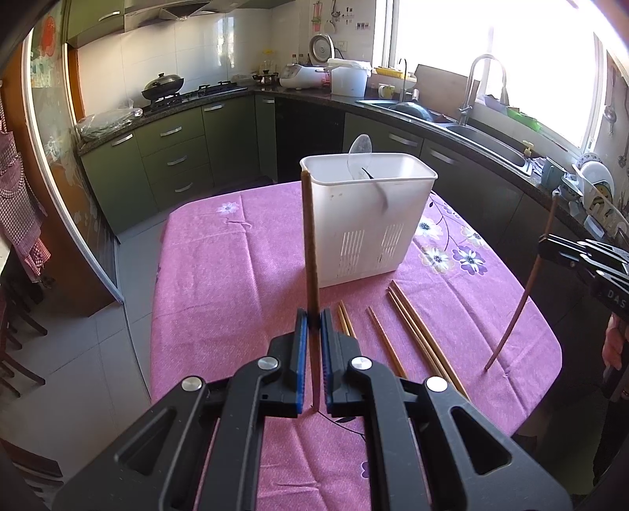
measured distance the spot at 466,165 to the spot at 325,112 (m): 0.722
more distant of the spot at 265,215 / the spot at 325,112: spot at 325,112
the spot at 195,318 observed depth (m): 0.280
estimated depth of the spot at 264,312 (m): 0.293
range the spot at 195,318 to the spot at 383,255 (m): 0.257
